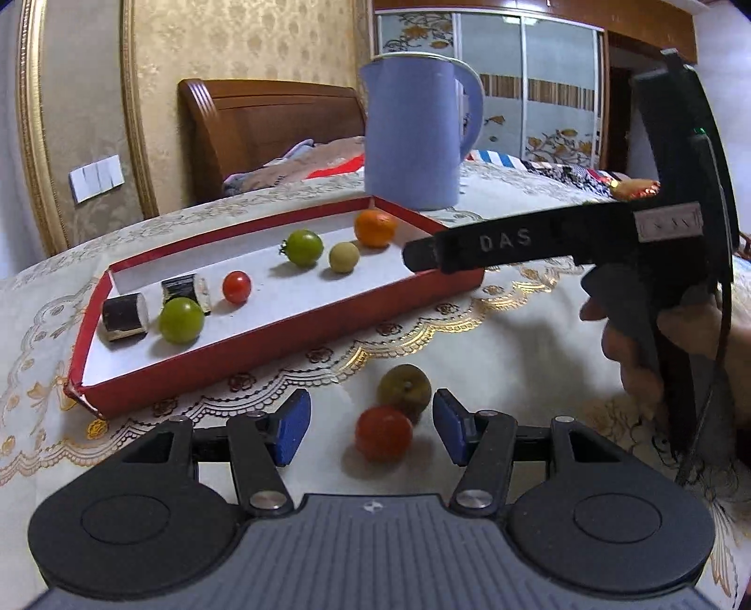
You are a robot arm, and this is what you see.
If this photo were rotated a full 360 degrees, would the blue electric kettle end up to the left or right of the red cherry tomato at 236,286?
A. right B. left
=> A
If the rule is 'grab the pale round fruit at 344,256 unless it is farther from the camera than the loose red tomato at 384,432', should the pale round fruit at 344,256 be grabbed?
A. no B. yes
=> A
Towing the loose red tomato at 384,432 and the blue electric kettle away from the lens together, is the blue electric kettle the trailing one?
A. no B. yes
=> A
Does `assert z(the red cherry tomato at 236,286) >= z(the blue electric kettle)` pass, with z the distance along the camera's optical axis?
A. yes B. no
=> B
